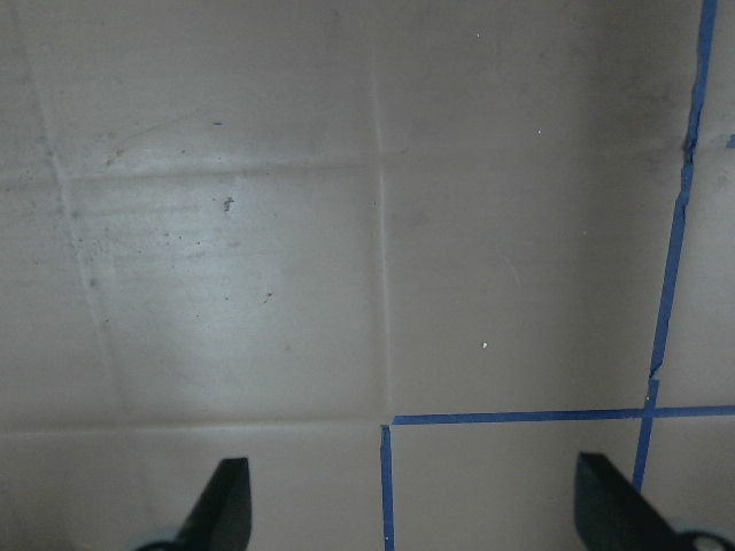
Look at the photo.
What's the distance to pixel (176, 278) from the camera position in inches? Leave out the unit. 17.7
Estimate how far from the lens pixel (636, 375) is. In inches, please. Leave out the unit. 18.5
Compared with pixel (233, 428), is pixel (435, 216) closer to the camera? yes
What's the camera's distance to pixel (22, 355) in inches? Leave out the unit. 18.8
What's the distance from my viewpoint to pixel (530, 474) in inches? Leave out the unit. 20.0
